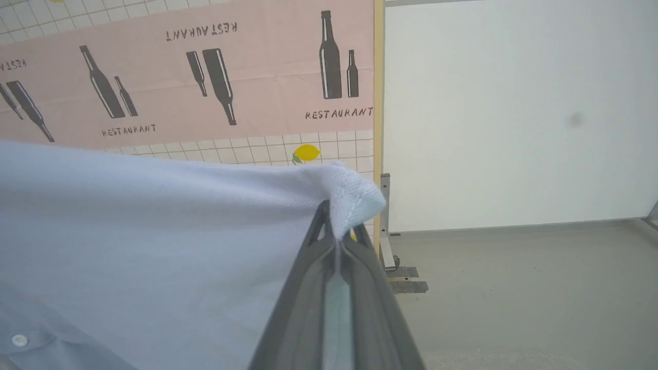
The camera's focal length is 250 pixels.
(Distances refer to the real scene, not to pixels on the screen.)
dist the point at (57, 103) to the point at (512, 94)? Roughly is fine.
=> ~121 cm
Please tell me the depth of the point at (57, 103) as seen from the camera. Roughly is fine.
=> ~61 cm
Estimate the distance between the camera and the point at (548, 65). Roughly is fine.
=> ~64 cm
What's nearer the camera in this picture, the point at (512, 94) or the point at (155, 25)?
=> the point at (155, 25)
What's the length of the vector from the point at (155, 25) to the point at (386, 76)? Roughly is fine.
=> ~55 cm
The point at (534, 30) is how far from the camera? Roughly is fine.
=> ~60 cm
